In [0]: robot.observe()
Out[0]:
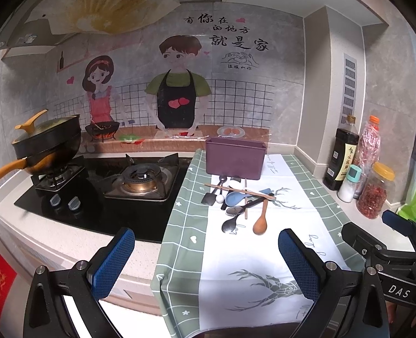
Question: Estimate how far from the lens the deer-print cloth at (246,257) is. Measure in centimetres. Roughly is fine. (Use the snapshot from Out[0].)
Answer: about 28 centimetres

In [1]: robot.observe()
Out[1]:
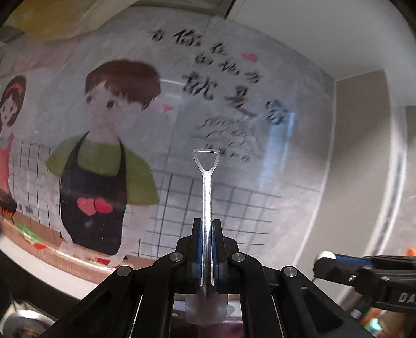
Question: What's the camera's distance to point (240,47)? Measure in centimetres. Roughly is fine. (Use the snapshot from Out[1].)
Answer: about 30 centimetres

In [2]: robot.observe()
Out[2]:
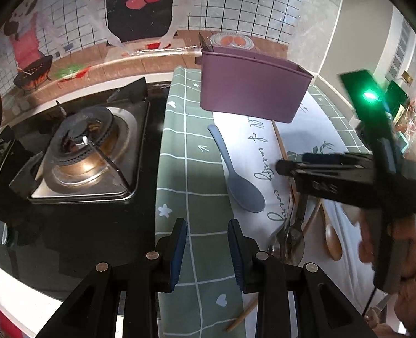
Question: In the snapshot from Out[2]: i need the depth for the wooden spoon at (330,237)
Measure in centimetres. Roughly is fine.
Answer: about 16 centimetres

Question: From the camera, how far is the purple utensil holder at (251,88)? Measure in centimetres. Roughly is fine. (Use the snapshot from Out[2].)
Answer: about 25 centimetres

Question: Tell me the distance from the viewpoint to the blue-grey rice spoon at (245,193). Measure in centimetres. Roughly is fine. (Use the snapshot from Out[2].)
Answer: about 20 centimetres

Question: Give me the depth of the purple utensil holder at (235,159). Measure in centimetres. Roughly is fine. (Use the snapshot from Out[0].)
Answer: about 52 centimetres

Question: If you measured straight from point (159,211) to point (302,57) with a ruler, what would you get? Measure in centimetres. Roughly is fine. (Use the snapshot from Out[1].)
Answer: about 52 centimetres

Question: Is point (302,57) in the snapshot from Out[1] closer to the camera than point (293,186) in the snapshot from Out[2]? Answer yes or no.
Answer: no

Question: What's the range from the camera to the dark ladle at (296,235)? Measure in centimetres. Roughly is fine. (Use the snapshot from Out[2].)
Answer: about 16 centimetres

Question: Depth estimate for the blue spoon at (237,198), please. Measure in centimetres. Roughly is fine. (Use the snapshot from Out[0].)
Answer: about 45 centimetres

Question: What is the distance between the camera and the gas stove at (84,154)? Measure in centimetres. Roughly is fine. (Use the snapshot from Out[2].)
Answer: about 17 centimetres

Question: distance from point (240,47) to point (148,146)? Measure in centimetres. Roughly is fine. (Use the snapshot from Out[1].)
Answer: about 29 centimetres

